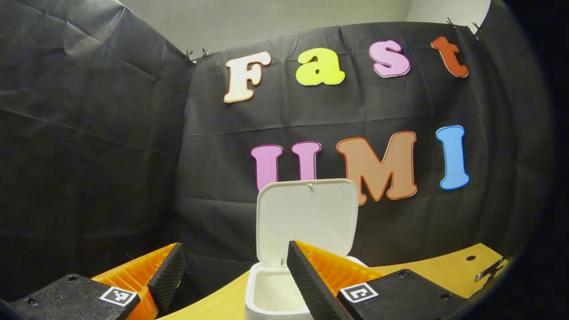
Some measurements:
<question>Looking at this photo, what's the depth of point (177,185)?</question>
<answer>97.3 cm.</answer>
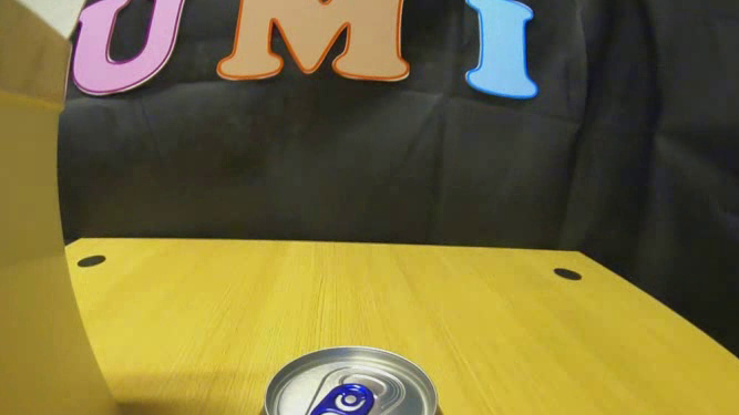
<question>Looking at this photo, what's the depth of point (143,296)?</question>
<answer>38.1 cm.</answer>
